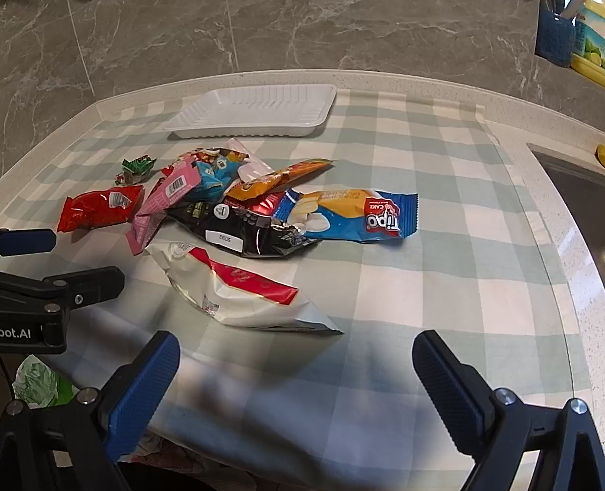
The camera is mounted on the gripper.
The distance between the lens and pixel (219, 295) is 7.9 inches.
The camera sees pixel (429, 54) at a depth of 17.2 inches.
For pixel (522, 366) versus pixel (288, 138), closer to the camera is pixel (522, 366).
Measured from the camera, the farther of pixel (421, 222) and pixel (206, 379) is pixel (421, 222).
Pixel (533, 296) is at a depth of 8.2 inches.
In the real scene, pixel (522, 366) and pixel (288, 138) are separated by 15.8 inches, point to point.
